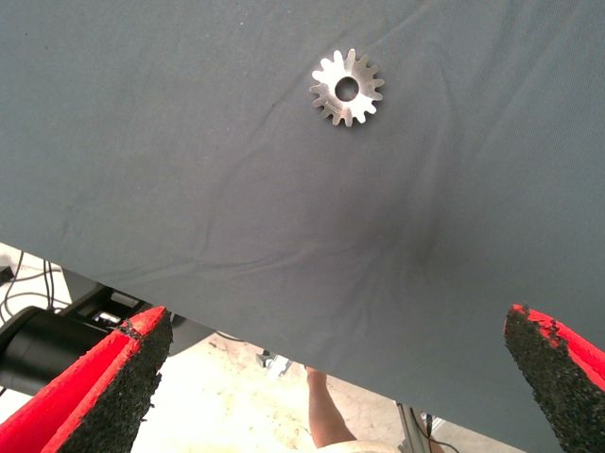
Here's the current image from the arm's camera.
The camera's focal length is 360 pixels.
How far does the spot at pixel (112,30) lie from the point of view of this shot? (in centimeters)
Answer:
Approximately 26.3 centimeters.
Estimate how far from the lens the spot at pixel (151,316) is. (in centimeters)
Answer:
Approximately 8.7 centimeters.
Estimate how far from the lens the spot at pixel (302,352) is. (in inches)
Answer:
Approximately 15.0 inches.
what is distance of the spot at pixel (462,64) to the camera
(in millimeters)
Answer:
Approximately 271 millimeters.
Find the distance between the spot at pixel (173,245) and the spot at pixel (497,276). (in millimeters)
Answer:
Approximately 306 millimeters.
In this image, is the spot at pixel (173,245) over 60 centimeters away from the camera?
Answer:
No.
